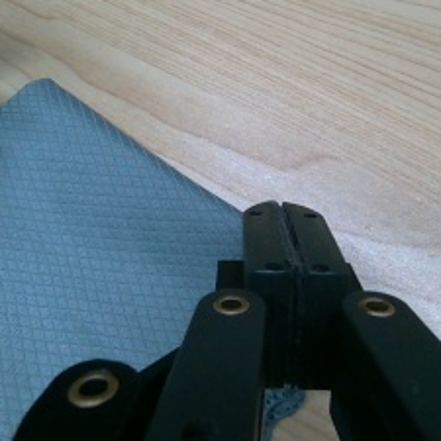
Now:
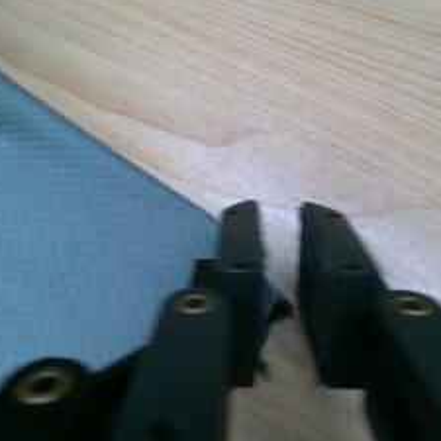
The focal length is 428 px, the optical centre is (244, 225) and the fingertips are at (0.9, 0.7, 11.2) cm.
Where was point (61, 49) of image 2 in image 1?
[133, 67]
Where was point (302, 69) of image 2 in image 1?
[371, 97]
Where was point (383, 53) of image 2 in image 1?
out of view
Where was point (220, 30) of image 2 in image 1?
[288, 54]
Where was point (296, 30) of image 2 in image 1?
[364, 57]
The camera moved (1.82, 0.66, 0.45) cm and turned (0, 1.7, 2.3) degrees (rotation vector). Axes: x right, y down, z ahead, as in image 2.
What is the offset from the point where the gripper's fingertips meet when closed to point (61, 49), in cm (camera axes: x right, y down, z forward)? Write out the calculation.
Same point in image 1: (133, 67)
Lens distortion: small
Without the rotation = (133, 67) rotated by (0, -1.7, -2.3) degrees = (113, 71)
Disparity in x = 113 - 61 = 52 px
Pixels from centre = 113 - 244 = -131 px
Depth = (focal length * move right - pixels from centre * move ahead) / disparity = (428 * 1.82 - (-131) * 0.45) / 52 = (778.96 - (-58.95)) / 52 = 837.91 / 52 = 16.1 cm
Right of the camera = (x - centre x) * depth / focal length = (61 - 244) * 16.1 / 428 = -6.9 cm
Down from the camera = (y - centre y) * depth / focal length = (49 - 225) * 16.1 / 428 = -6.6 cm
From the fingertips = (right, down, depth) - fingertips = (-6.9, -6.6, 16.1) - (0.9, 0.7, 11.2) = (-7.8, -7.3, 4.9) cm
Is that point where the fingertips would close? no
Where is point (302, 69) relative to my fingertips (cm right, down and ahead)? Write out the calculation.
Same point in image 1: (371, 97)
Lens distortion: small
Without the rotation = (371, 97) rotated by (0, -1.7, -2.3) degrees = (352, 93)
Disparity in x = 352 - 302 = 50 px
Pixels from centre = 352 - 244 = 108 px
Depth = (focal length * move right - pixels from centre * move ahead) / disparity = (428 * 1.82 - 108 * 0.45) / 50 = (778.96 - 48.6) / 50 = 730.36 / 50 = 14.6 cm
Right of the camera = (x - centre x) * depth / focal length = (302 - 244) * 14.6 / 428 = 2.0 cm
Down from the camera = (y - centre y) * depth / focal length = (69 - 225) * 14.6 / 428 = -5.3 cm
From the fingertips = (right, down, depth) - fingertips = (2.0, -5.3, 14.6) - (0.9, 0.7, 11.2) = (1.1, -6.0, 3.4) cm
Is that point where the fingertips would close? no
